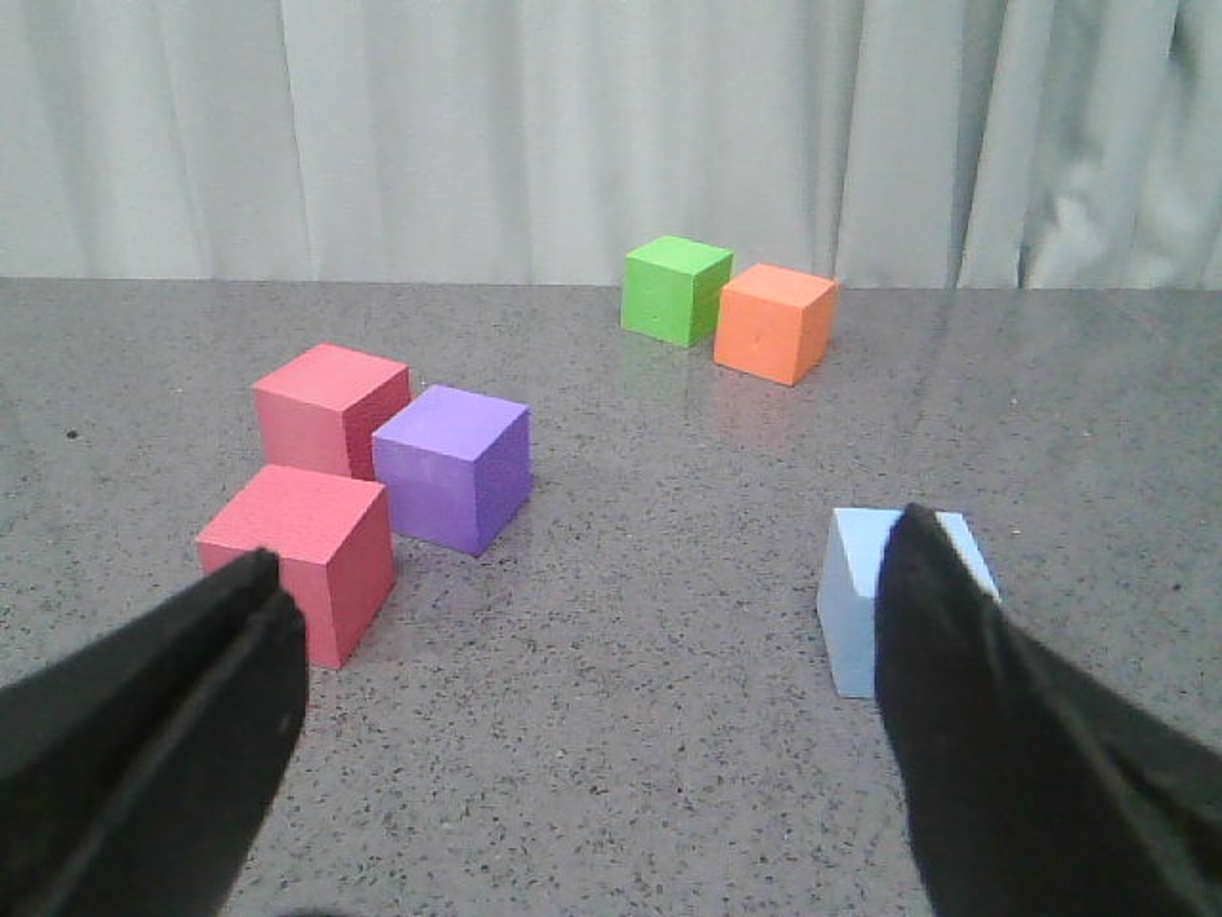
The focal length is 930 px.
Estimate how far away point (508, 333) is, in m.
0.714
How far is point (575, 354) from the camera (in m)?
0.686
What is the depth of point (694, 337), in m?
0.699
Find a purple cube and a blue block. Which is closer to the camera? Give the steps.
Purple cube: at (451, 457), depth ≈ 45.8 cm
Blue block: at (860, 533), depth ≈ 41.4 cm
Comparison: 41.4 < 45.8
Closer: blue block
